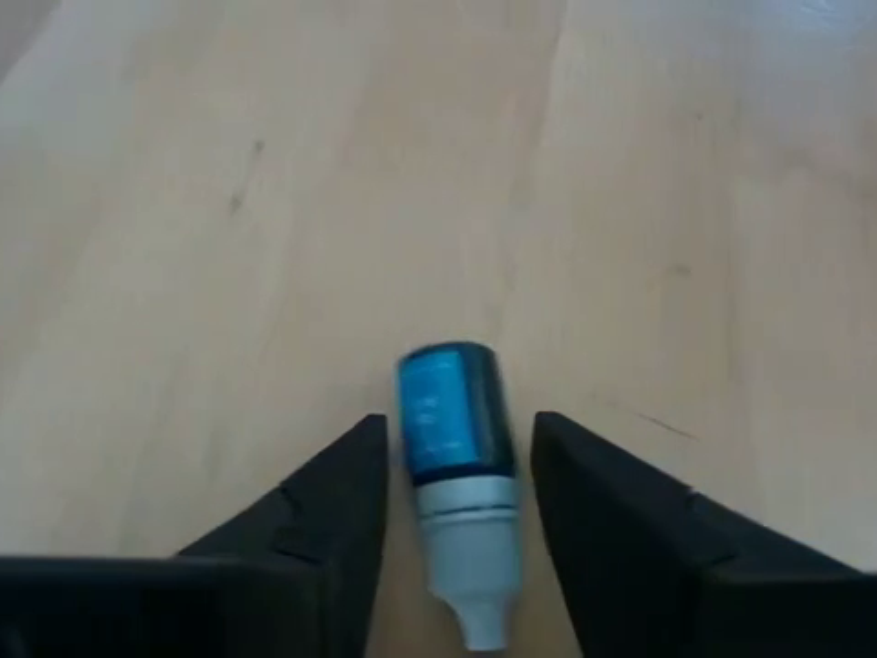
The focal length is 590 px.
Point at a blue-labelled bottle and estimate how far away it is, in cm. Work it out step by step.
Position in the image: (454, 421)
Opposite edges: (418, 505), (515, 488)
Apparent span = √((515 − 418)² + (505 − 488)²) = 98 px
Real span ≈ 1.6 cm
Distance = focal length × real span ÷ apparent span = 590 × 1.6 ÷ 98 = 9.6 cm
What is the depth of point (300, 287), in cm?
13.2
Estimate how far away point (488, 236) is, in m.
0.139
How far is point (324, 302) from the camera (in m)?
0.130
